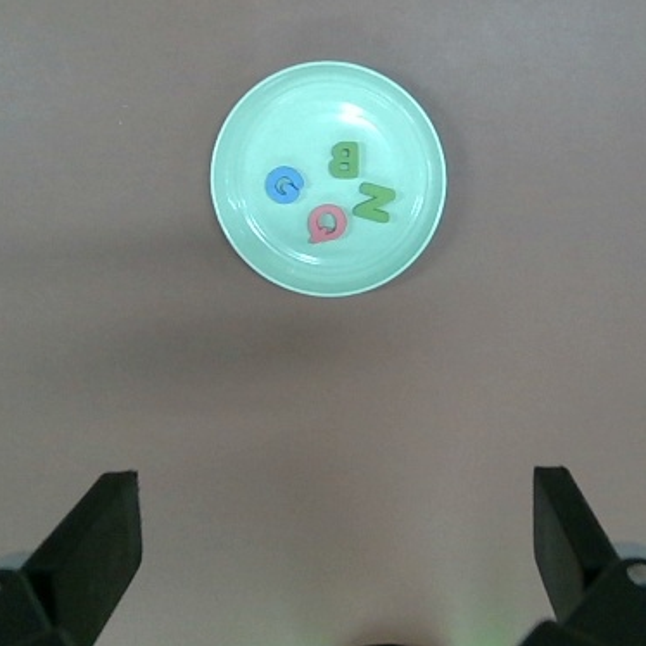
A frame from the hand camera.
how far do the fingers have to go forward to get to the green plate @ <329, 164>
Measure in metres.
0.43 m from the fingertips.

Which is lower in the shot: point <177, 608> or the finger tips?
In the shot, point <177, 608> appears lower than the finger tips.

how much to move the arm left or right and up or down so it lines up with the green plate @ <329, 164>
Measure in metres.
0.03 m left and 0.07 m up, then it's aligned.

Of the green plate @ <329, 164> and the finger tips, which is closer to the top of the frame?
The green plate @ <329, 164> is closer to the top edge than the finger tips.

